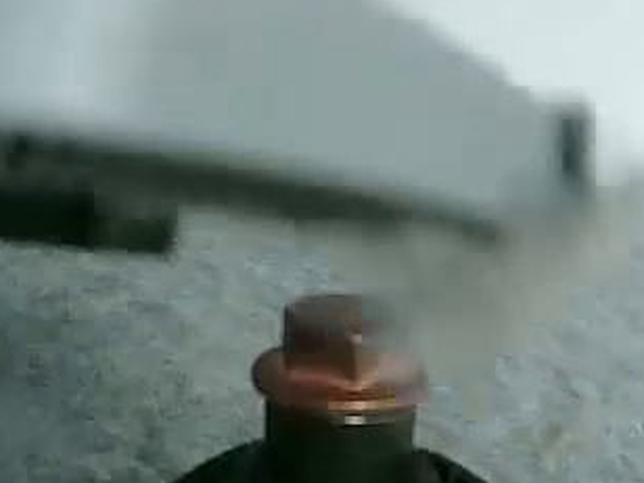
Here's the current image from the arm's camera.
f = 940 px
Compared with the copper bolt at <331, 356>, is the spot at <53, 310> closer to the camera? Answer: no
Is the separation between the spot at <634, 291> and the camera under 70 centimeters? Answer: yes
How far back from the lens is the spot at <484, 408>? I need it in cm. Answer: About 30.9 centimeters.
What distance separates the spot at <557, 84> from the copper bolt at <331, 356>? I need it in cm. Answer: Roughly 40.2 centimeters in a straight line.
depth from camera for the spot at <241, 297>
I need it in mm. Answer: I'd estimate 317 millimeters.
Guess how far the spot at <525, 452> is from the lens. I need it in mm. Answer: 299 millimeters, roughly.
